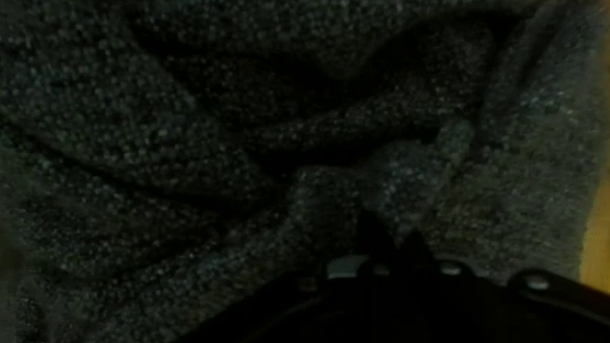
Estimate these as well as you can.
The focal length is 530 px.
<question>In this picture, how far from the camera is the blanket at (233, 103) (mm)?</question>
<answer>174</answer>
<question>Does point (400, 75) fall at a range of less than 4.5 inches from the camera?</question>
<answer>No.</answer>
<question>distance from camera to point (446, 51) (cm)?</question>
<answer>19.3</answer>
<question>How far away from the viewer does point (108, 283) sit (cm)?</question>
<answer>18.1</answer>
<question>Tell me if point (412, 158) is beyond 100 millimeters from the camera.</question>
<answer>Yes.</answer>
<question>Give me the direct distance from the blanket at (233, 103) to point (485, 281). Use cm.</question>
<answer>9.6</answer>
